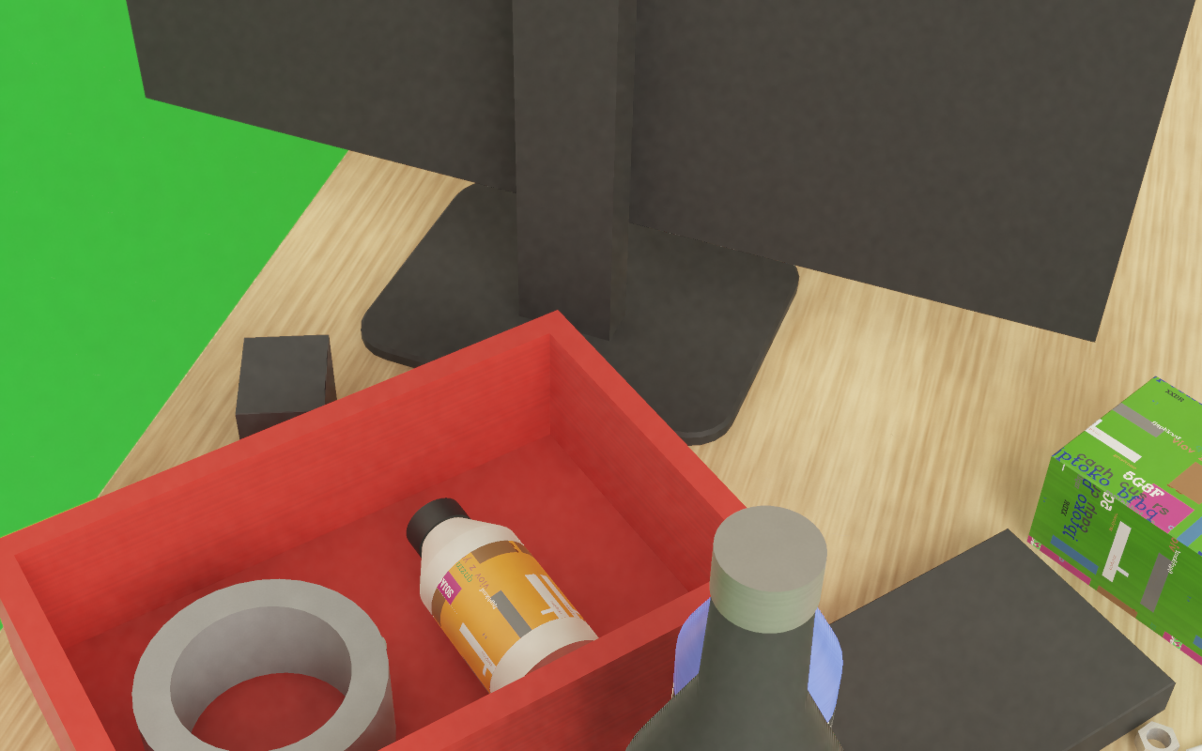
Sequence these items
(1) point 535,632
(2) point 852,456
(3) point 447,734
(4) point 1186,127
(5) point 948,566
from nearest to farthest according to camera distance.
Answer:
1. (3) point 447,734
2. (1) point 535,632
3. (5) point 948,566
4. (2) point 852,456
5. (4) point 1186,127

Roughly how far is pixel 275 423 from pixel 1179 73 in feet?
2.269

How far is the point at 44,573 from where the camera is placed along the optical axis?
74.5 centimetres

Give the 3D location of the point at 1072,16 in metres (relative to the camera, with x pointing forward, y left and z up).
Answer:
(0.736, -0.207, 0.158)

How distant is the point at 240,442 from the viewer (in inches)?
30.75

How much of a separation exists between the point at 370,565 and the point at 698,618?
0.821 ft

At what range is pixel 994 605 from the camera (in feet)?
2.577

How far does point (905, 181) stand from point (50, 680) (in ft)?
1.498

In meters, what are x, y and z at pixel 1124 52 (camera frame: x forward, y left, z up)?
(0.737, -0.230, 0.142)

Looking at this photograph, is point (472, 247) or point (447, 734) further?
point (472, 247)

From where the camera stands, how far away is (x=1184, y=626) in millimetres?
785

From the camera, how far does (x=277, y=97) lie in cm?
94.7

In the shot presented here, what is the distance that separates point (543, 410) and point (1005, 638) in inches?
10.27

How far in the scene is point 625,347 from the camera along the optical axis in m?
0.931

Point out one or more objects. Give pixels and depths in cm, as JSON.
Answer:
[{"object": "nut", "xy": [1156, 734], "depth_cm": 75.6}, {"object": "monitor", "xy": [709, 147], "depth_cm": 85.6}]

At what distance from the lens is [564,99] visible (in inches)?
32.96

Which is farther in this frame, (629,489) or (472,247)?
(472,247)

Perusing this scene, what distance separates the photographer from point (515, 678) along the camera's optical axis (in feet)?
2.363
